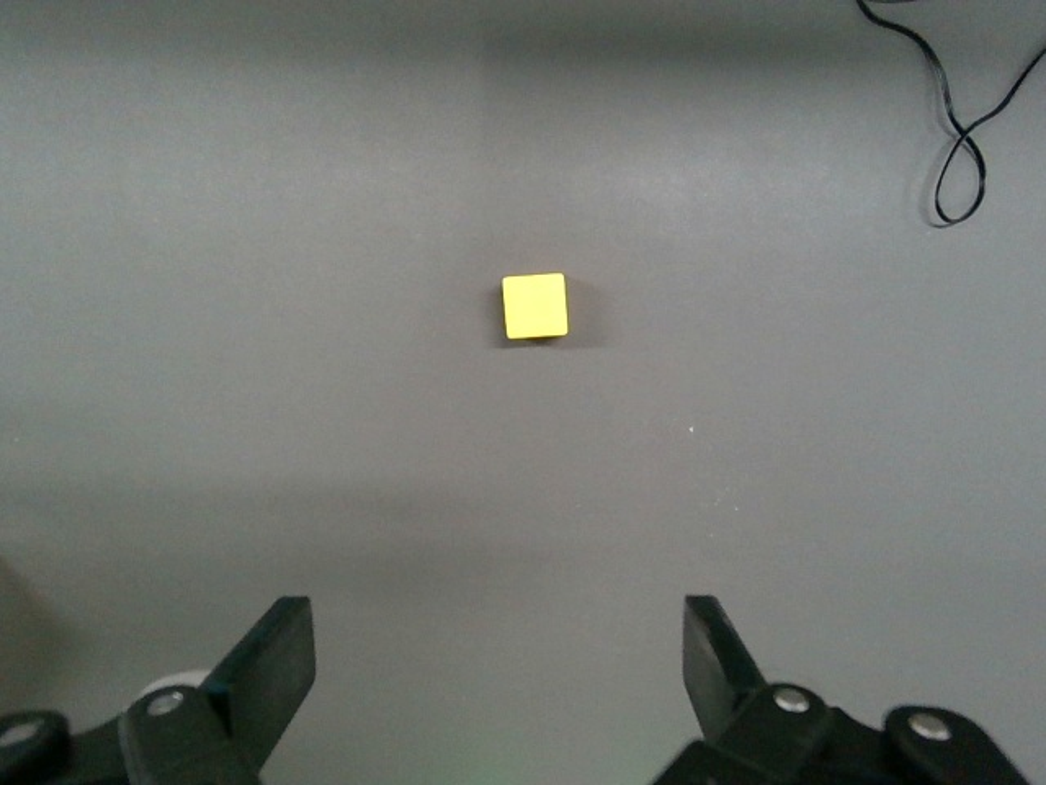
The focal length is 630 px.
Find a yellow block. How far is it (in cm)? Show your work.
Pixel: (535, 298)
Endpoints: (533, 276), (538, 338)
Span in pixels = √((538 - 533)² + (338 - 276)²) = 62 px
Actual span ≈ 5.0 cm
Depth = focal length × actual span / span in pixels = 630 × 5.0 / 62 = 50.8 cm
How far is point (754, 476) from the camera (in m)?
0.575
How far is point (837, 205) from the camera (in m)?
0.536
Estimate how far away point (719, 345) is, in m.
0.559
